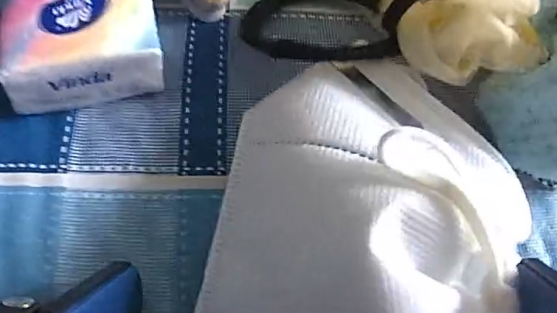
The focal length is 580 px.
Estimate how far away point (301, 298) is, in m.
0.120
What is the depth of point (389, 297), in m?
0.114
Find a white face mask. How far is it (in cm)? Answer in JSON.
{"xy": [360, 300], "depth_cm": 11.5}
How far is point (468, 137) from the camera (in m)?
0.150
